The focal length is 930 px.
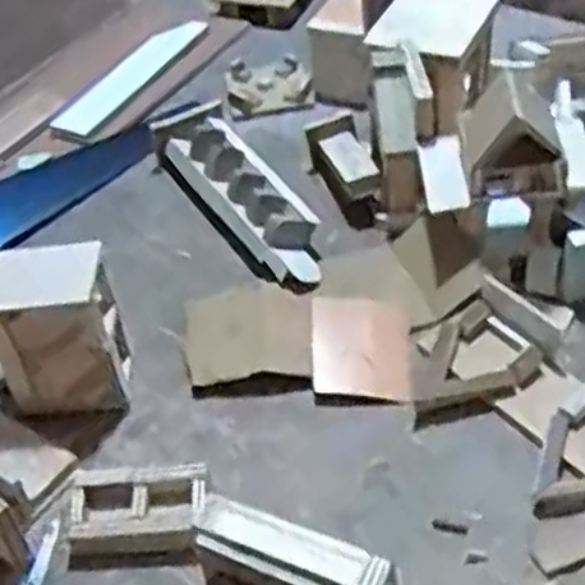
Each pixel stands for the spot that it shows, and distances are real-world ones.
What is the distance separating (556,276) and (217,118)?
1.469 ft

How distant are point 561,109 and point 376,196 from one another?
246 mm

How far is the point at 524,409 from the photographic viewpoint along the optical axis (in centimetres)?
82.4

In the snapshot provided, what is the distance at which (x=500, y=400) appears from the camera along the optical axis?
832 mm

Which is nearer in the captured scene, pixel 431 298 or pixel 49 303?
pixel 49 303

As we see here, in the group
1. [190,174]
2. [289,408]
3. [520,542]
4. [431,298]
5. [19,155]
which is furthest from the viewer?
[19,155]

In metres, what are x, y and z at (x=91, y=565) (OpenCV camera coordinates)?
(-0.166, 0.225, 0.764)

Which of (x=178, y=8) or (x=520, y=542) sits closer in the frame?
(x=520, y=542)

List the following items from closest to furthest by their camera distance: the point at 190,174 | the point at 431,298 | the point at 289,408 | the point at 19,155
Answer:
the point at 289,408, the point at 431,298, the point at 190,174, the point at 19,155

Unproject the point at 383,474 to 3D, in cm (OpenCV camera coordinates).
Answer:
(7.8, 15.6, 79.7)

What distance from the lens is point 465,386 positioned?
0.843 m

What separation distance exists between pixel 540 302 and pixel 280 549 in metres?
0.422

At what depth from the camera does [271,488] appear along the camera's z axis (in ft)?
2.596

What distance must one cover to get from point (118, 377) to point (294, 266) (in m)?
0.217

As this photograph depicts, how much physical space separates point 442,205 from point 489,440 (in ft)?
0.785

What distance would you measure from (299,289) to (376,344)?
0.349 ft

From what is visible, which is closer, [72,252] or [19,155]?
[72,252]

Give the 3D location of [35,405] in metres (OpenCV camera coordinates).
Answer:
(-0.243, 0.107, 0.874)

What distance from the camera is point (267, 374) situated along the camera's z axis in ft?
2.843

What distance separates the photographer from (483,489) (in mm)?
778

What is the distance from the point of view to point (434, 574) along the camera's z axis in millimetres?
731

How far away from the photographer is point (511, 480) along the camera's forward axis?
782 mm

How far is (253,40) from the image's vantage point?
1.315m
